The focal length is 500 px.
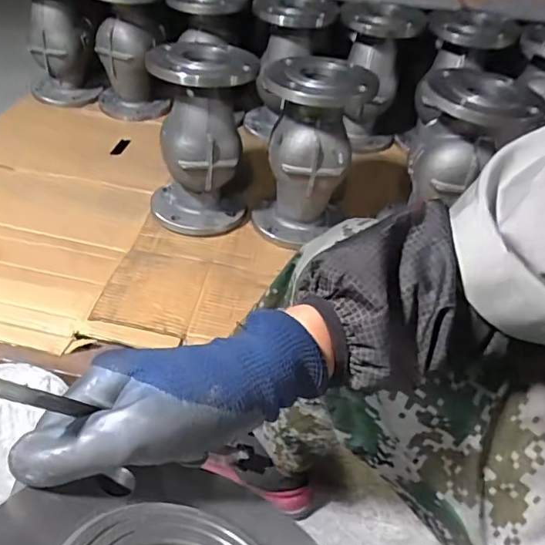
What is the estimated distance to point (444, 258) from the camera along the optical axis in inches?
11.63

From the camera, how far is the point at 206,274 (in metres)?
0.82

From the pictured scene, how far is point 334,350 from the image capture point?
27.7 centimetres

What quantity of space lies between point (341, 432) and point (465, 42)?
33.70 inches

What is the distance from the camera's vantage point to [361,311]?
10.84 inches

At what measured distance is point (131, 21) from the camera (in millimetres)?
1063

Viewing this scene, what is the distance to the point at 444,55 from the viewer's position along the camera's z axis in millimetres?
1046

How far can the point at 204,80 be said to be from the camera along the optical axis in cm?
71.5

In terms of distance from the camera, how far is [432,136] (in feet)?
2.74

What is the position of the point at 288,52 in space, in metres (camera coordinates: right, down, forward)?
(0.034, -0.485, 1.125)

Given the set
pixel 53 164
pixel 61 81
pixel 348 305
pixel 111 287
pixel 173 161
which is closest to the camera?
pixel 348 305

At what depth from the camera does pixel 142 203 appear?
925 millimetres

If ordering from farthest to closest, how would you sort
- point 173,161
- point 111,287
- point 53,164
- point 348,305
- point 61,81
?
point 61,81 > point 53,164 > point 173,161 > point 111,287 > point 348,305

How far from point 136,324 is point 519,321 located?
53.7 centimetres

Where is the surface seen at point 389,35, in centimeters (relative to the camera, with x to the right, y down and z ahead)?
(22.8, -46.7, 101.8)

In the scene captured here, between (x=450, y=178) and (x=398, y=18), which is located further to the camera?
(x=398, y=18)

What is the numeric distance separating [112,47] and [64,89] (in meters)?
0.20

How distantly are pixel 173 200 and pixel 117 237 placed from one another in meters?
0.13

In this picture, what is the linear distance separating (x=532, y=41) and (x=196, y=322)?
2.768 feet

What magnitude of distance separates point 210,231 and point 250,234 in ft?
0.24

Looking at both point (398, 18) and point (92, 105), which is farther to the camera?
point (92, 105)

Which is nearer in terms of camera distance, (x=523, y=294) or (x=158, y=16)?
(x=523, y=294)

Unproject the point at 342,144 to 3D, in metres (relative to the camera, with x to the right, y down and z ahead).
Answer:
(0.111, -0.205, 0.822)
